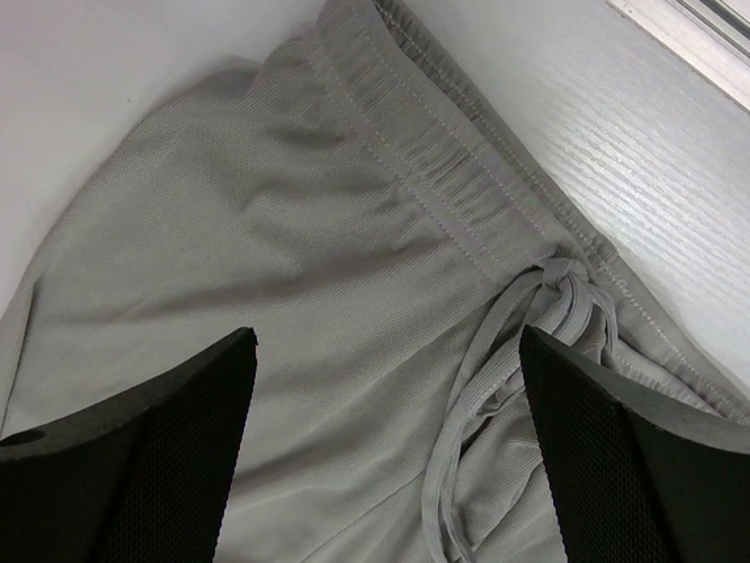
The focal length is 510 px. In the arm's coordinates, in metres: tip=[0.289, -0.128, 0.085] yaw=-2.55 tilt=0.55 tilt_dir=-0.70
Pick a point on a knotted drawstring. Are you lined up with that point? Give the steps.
Knotted drawstring: pixel (565, 299)
Spot straight below the gripper: (412, 269)
Offset right in the image: about 0.058 m
Offset up in the image: about -0.005 m
Image right, in the arm's axes = (cos(yaw), sin(yaw)) = (cos(-2.55), sin(-2.55)) = (-0.830, -0.558)
Image up, in the arm's axes = (-sin(yaw), cos(yaw)) = (0.558, -0.830)
Move = offset right * image right + offset up * image up = 0.058 * (-0.830, -0.558) + (-0.005) * (0.558, -0.830) = (-0.051, -0.028) m
Goal = tip + move = (0.289, -0.128) + (-0.051, -0.028) = (0.238, -0.156) m
Length of the move = sqrt((-0.051)^2 + (-0.028)^2) = 0.058 m
Lined up (within 0.02 m)? 0.058 >= 0.02, so no
